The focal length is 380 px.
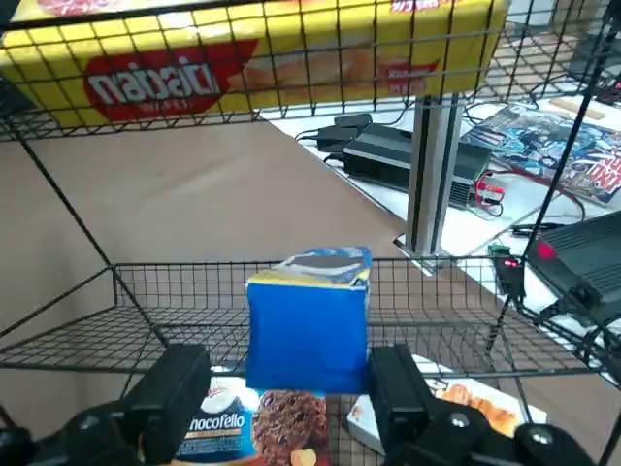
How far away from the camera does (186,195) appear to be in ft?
2.481

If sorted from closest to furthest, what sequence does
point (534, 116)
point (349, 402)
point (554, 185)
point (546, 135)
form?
point (554, 185), point (349, 402), point (546, 135), point (534, 116)

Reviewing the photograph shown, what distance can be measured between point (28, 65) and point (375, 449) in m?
0.400

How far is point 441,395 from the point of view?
36.8 cm

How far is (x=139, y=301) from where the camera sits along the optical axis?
56.7cm

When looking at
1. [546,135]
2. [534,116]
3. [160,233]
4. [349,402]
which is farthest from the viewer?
[534,116]

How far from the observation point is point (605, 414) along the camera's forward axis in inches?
15.08

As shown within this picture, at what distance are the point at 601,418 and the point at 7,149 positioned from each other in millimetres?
1356

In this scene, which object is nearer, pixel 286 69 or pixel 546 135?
pixel 286 69

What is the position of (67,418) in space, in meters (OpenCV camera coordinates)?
(-0.292, 0.216, 0.441)

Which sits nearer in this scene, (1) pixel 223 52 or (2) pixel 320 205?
(1) pixel 223 52

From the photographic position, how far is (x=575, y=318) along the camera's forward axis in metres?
0.464

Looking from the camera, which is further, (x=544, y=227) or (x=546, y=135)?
(x=546, y=135)

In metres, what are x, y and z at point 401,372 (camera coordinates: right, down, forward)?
(0.028, 0.043, 0.120)

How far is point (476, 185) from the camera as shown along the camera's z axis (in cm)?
61.1

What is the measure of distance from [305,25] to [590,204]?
2.173 feet

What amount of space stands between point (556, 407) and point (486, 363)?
7.6 centimetres

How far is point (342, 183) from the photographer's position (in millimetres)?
730

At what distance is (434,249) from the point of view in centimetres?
55.0

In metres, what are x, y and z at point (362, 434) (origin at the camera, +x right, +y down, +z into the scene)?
(0.048, 0.193, 0.364)

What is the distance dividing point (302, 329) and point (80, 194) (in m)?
0.815

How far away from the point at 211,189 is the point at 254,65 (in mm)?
644

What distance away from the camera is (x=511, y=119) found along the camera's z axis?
80.2 centimetres
